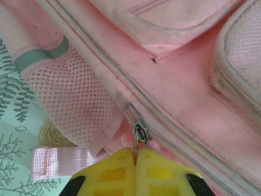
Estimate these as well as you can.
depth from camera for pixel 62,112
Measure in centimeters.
11.5 cm
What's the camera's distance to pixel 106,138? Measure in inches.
4.6 in
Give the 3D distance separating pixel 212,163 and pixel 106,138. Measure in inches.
2.7 in
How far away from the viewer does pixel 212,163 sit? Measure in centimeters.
8.1 cm
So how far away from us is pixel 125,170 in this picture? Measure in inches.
2.7 in
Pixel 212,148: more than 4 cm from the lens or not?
yes
